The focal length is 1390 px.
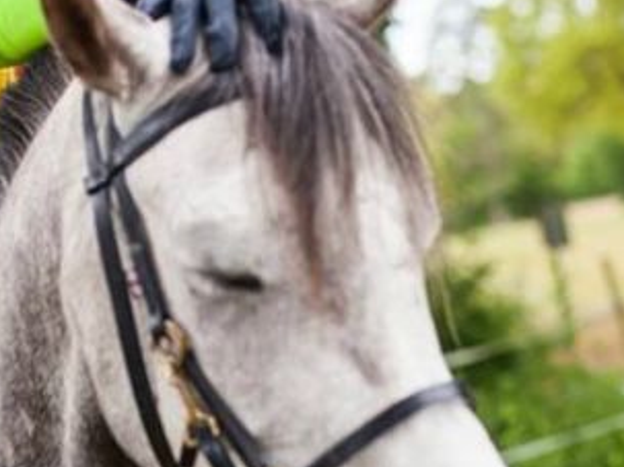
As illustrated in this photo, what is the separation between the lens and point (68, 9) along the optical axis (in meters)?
1.91

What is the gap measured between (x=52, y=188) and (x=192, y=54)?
1.42 ft

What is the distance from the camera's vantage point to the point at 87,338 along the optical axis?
2.12 meters

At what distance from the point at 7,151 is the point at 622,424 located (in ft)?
30.7

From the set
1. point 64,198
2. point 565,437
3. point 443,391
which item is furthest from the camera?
point 565,437

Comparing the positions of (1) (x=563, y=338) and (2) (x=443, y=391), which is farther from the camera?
(1) (x=563, y=338)

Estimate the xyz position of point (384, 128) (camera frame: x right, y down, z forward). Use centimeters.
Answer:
(10, -15, 196)

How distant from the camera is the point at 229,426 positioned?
1.89 metres

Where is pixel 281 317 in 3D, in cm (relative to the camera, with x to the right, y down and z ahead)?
(-4, 11, 184)

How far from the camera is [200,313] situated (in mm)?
1908

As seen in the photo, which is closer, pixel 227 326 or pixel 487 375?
pixel 227 326

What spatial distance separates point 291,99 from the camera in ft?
6.15

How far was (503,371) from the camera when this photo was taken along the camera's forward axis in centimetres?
1288

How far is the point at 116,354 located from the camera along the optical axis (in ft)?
6.77

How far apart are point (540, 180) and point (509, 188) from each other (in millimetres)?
9196

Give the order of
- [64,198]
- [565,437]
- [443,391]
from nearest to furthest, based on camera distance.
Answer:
[443,391] → [64,198] → [565,437]

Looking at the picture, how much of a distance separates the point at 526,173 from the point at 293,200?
2830 cm

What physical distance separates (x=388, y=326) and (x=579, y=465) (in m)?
9.75

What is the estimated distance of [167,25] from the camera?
2.05 meters

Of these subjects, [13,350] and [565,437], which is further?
[565,437]

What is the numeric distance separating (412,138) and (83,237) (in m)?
0.52

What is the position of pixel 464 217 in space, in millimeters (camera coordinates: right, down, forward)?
(1534, -170, 14248)

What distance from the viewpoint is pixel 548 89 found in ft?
186
